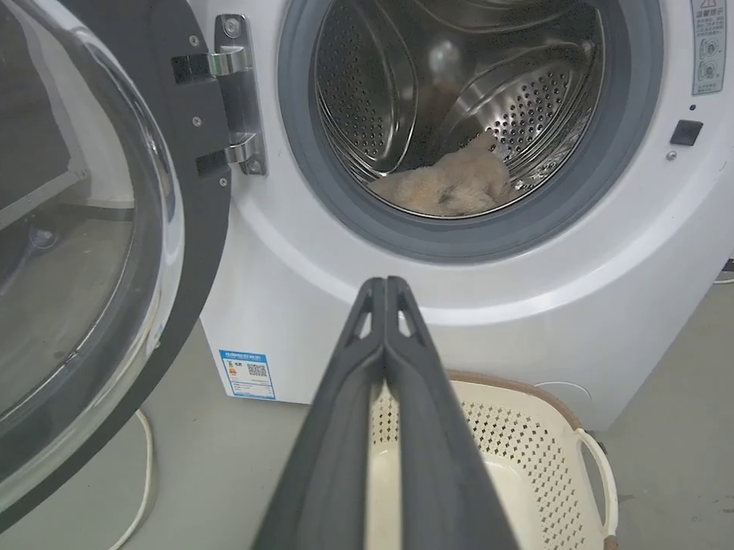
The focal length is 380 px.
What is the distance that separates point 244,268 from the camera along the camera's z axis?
0.449 metres

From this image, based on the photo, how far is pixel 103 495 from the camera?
0.529m

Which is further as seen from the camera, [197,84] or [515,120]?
[515,120]

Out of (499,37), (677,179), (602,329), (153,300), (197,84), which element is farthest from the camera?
(499,37)

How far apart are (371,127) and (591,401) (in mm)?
599

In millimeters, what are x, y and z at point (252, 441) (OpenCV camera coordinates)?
(-176, 257, 592)

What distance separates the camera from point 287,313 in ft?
1.595

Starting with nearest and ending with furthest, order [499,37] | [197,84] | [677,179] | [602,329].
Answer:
[197,84], [677,179], [602,329], [499,37]

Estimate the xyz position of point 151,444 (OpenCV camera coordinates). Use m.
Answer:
(-0.324, 0.256, 0.583)

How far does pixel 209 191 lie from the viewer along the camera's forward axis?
0.333 meters

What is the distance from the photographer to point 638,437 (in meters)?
0.577

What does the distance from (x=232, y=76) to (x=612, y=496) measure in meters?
0.544

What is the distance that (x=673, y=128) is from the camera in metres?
0.306

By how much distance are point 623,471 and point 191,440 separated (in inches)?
26.11

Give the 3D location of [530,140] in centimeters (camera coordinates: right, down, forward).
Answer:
(30.9, -25.5, 67.5)

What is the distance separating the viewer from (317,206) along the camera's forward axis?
0.411m

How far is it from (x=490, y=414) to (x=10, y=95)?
56.2cm

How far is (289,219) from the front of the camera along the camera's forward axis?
425mm

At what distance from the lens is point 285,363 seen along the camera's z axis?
547mm

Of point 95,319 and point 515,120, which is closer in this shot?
point 95,319

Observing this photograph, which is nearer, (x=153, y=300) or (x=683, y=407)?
(x=153, y=300)

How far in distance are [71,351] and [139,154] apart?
0.166 m

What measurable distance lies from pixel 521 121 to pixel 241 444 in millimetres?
728
